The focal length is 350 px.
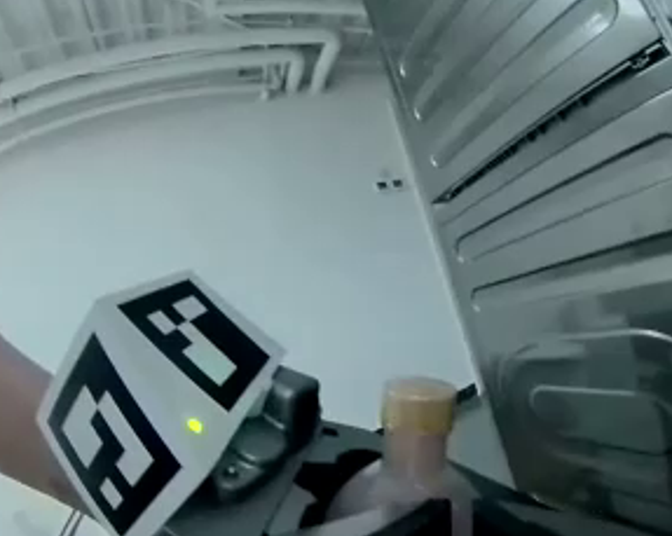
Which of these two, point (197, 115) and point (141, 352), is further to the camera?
point (197, 115)

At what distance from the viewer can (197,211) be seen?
2063 mm

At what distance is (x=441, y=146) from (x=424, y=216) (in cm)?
178.6

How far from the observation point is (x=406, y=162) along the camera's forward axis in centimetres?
236.2

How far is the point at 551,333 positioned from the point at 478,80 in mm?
377

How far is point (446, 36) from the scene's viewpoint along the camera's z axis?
1.638 ft

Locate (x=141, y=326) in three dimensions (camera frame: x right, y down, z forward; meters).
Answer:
(-0.065, 0.017, 0.118)

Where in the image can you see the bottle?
(413,424)

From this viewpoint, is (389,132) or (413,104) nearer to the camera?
(413,104)

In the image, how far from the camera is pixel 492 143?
1.505ft

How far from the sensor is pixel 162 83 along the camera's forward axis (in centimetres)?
204.6

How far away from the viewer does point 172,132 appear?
2128 millimetres

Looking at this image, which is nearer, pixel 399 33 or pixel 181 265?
pixel 399 33

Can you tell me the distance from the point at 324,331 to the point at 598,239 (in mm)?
1798

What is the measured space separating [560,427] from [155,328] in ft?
1.769

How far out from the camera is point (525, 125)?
396 mm

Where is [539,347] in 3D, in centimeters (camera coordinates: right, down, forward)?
(28.9, 11.2, 44.1)

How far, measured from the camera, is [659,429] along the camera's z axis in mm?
263
